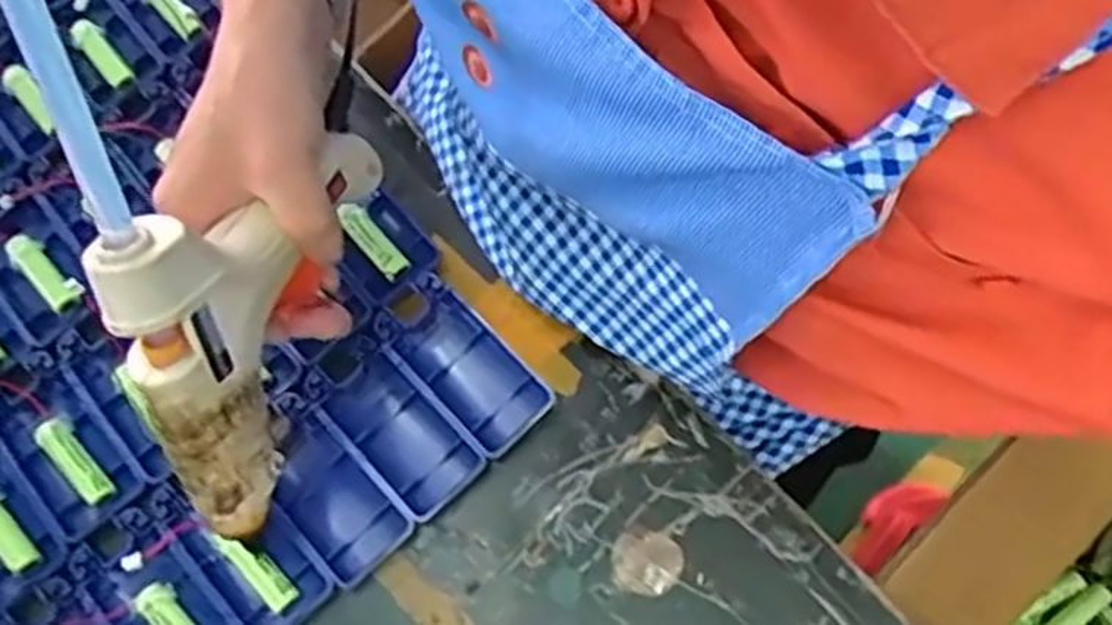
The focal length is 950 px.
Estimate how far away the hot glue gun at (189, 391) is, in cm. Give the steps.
Endpoints: (133, 219), (263, 526)
Real size ~ 12.9 cm
Size in pixels = sqrt((263 - 133)**2 + (526 - 219)**2) = 333 px
Distance from the camera = focal length * real size / size in pixels = 950 * 12.9 / 333 = 36.8 cm
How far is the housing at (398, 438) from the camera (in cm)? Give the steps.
Endpoints: (323, 350), (457, 495)
Real size ~ 9.4 cm
Size in pixels = sqrt((457 - 323)**2 + (495 - 350)**2) = 197 px
Distance from the camera = focal length * real size / size in pixels = 950 * 9.4 / 197 = 45.3 cm
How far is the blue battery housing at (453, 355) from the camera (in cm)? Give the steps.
Endpoints: (401, 292), (526, 431)
Real size ~ 9.1 cm
Size in pixels = sqrt((526 - 401)**2 + (431 - 292)**2) = 187 px
Distance from the camera = focal length * real size / size in pixels = 950 * 9.1 / 187 = 46.2 cm
